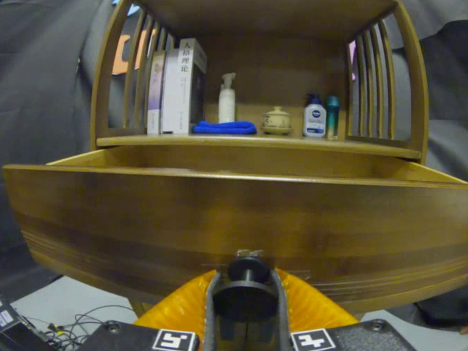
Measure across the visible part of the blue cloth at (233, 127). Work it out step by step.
Physical size ≈ 14.0 cm
Edge pixels: (195, 127), (256, 128)
Apparent size = √((256 − 195)² + (128 − 127)²) = 61 px
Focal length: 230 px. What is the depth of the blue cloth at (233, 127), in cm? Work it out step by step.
Depth = focal length × physical size / apparent size = 230 × 14.0 / 61 = 52.8 cm
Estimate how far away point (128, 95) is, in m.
0.39
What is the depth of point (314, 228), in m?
0.15
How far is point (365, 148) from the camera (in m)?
0.31
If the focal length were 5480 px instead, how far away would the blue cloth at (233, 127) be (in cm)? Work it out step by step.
Depth = focal length × physical size / apparent size = 5480 × 14.0 / 61 = 1257.7 cm
